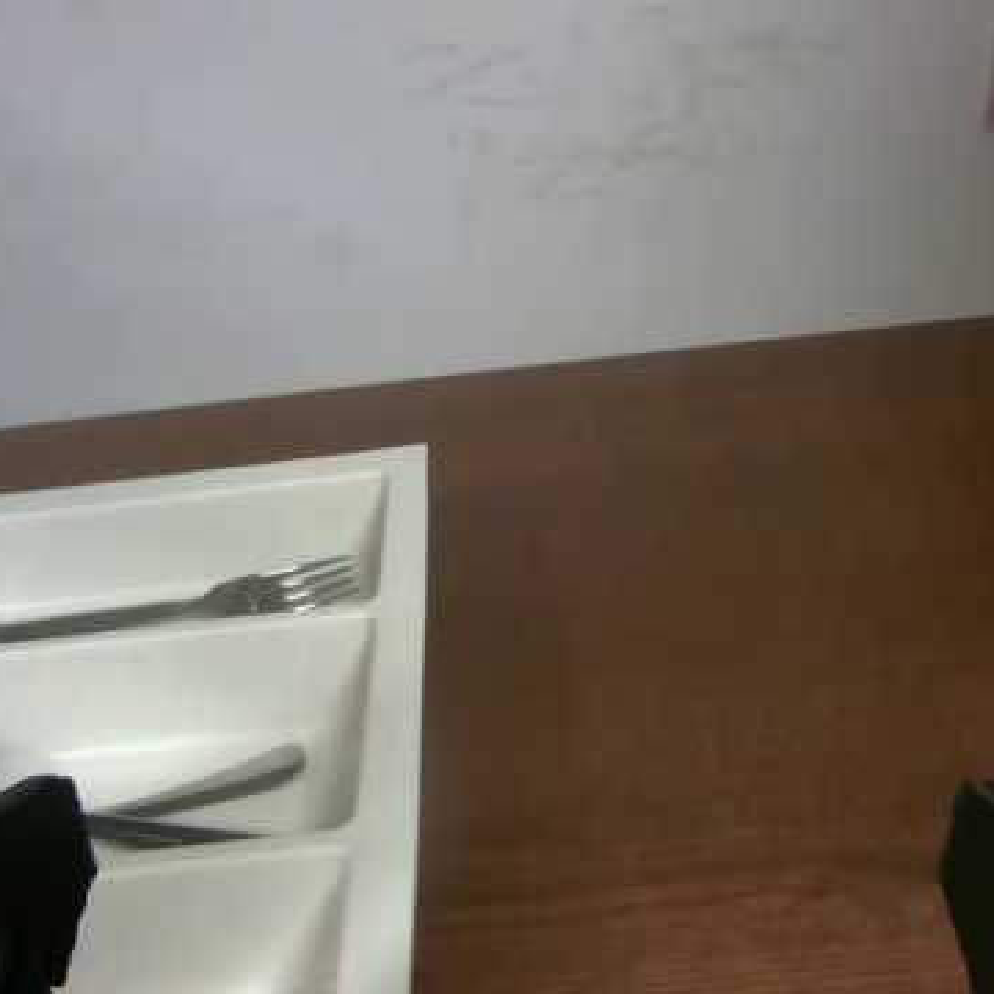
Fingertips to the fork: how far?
approx. 33.8 centimeters
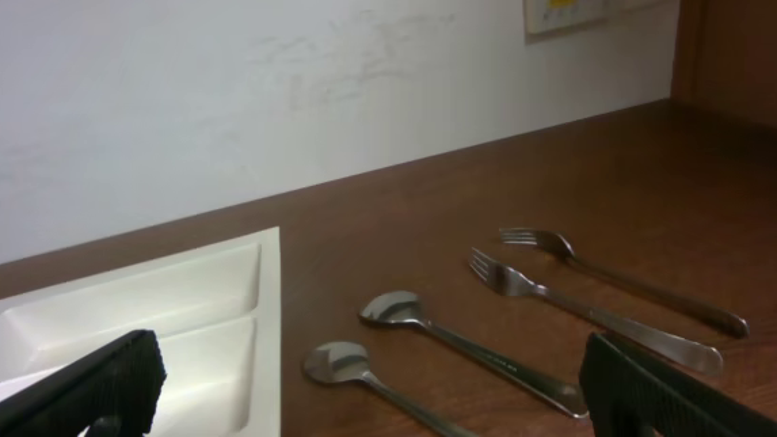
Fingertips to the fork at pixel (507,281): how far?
approx. 30.2 centimeters
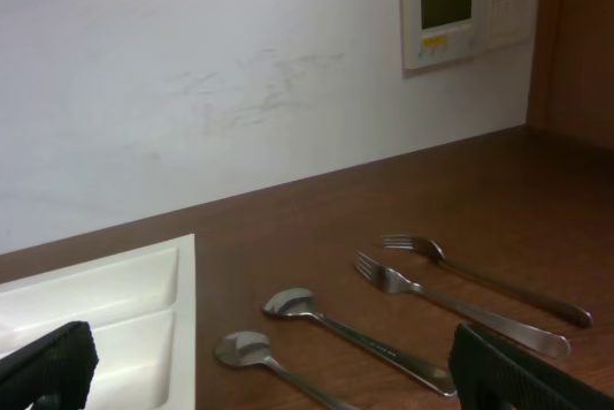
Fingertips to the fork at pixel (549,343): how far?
approx. 28.6 centimeters
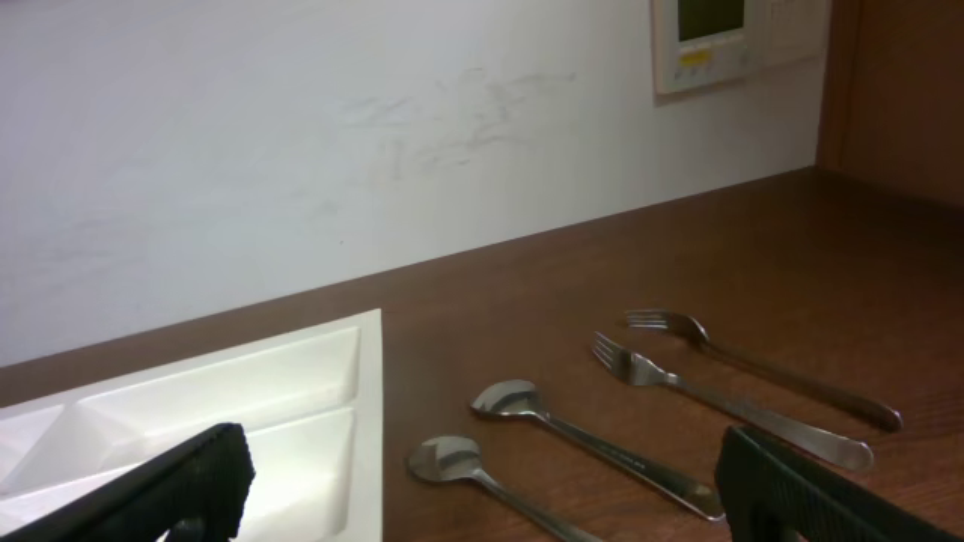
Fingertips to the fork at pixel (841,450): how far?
approx. 28.4 centimeters
